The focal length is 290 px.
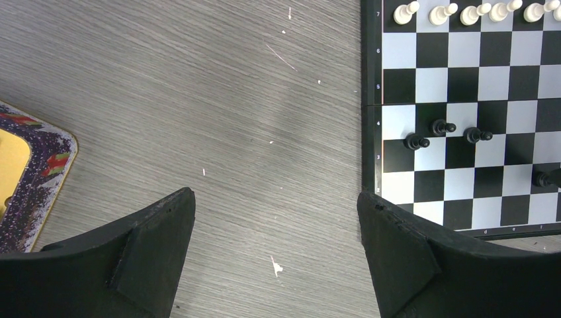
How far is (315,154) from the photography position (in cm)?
27.9

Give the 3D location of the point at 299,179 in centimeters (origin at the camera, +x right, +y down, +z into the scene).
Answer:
(1.9, 1.9, 28.0)

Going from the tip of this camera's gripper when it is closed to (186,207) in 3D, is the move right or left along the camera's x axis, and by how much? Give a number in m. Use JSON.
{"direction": "left", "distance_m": 0.042}

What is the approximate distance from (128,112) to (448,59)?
298 mm

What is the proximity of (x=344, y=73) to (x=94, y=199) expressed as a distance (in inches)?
10.32

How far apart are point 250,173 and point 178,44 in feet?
0.436

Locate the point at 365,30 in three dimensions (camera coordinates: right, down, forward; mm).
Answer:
(77, -118, 258)

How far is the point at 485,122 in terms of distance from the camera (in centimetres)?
27.4

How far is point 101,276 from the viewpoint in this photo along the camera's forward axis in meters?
0.071

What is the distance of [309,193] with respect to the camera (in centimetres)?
28.3

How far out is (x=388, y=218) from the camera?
106mm

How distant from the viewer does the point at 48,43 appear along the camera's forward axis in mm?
243

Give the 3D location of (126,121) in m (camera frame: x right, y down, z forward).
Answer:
(-0.140, -0.036, 0.258)

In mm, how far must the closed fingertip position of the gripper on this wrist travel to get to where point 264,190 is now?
130

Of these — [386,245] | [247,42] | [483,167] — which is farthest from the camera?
[483,167]

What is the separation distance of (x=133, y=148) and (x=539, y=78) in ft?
1.285

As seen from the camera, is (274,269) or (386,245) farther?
(274,269)

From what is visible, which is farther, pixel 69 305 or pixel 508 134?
pixel 508 134

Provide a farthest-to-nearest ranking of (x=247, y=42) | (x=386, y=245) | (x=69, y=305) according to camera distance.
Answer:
(x=247, y=42) → (x=386, y=245) → (x=69, y=305)

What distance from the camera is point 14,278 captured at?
0.049m

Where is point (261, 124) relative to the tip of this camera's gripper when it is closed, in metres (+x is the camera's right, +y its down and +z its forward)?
(-0.015, -0.052, 0.121)

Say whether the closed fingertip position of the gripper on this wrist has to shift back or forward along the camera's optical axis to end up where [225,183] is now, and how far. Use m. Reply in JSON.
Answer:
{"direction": "forward", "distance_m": 0.124}

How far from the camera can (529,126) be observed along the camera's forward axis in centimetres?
27.9

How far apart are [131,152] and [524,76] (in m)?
0.379

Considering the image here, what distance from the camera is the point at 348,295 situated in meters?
0.302

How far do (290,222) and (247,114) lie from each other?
114 mm

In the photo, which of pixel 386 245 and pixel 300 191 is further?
pixel 300 191
